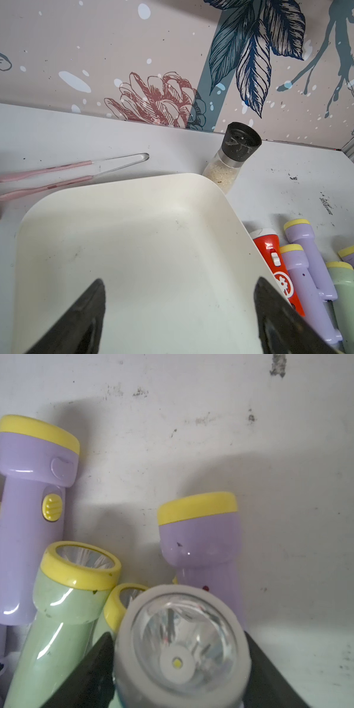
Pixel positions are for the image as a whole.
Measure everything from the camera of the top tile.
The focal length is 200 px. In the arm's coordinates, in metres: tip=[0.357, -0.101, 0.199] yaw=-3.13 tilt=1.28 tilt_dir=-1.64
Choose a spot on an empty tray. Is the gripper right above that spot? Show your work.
Empty tray: pixel (142, 229)
Going straight down, the gripper lands at: (131, 345)
Error right in the picture ≈ -0.006 m (as if seen from straight overhead; perspective puts the point's pixel right of the landing spot)
Error up in the picture ≈ 0.128 m
Picture right, in the arm's axes = (cos(yaw), sin(yaw)) = (cos(-3.13), sin(-3.13)) = (-1.000, -0.012)
Picture up, in the arm's axes = (-sin(yaw), cos(yaw)) = (0.012, -1.000)
Move = error right × picture right + error up × picture up = -0.006 × (-1.000, -0.012) + 0.128 × (0.012, -1.000) = (0.008, -0.128) m
New position = tip + move = (0.357, -0.101) + (0.008, -0.128) = (0.365, -0.229) m
Distance to move = √(0.008² + (-0.128)²) = 0.128 m
Lined up (within 0.02 m)? 0.128 ≥ 0.02, so no
